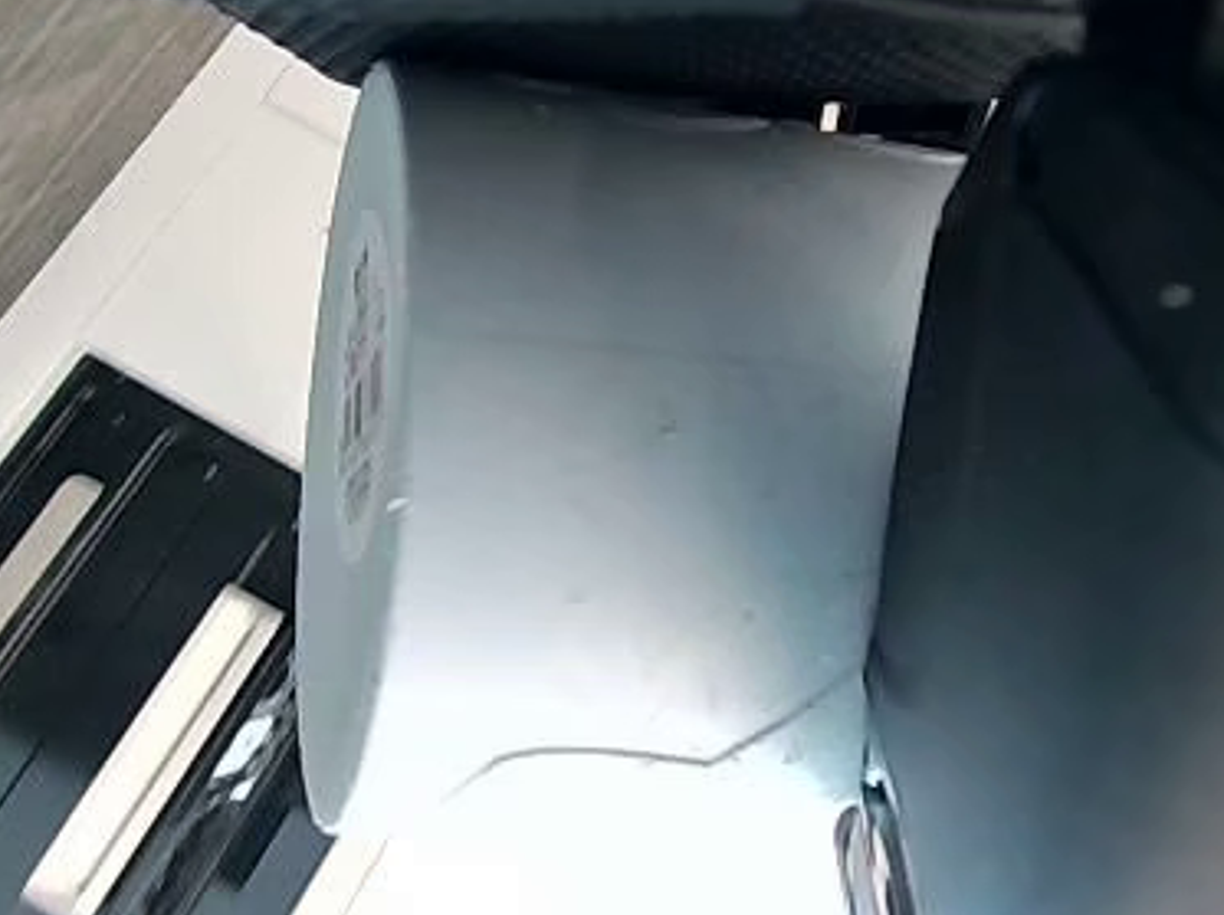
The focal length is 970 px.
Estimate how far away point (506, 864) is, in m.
0.08
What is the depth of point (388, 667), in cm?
7.3
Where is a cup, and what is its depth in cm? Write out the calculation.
Pixel: (625, 506)
Endpoints: (562, 749), (660, 110)
Size in pixels = √((660 - 562)² + (749 - 110)²) = 646 px
Actual size ≈ 5.3 cm
Depth = focal length × actual size / size in pixels = 970 × 5.3 / 646 = 8.0 cm
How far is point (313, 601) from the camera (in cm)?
10.1
